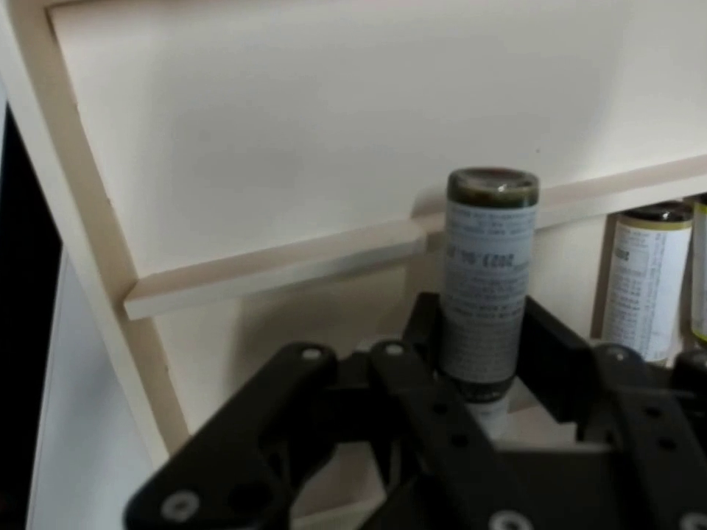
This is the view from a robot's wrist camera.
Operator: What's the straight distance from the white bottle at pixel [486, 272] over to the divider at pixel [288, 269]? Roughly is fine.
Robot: 57 mm
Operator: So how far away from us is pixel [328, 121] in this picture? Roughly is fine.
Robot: 172 mm
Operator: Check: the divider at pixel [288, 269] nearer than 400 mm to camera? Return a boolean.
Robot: True
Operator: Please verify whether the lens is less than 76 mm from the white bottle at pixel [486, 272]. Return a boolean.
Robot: False
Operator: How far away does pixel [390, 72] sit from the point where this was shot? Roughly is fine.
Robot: 170 mm
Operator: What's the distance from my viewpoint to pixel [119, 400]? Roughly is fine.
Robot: 192 mm
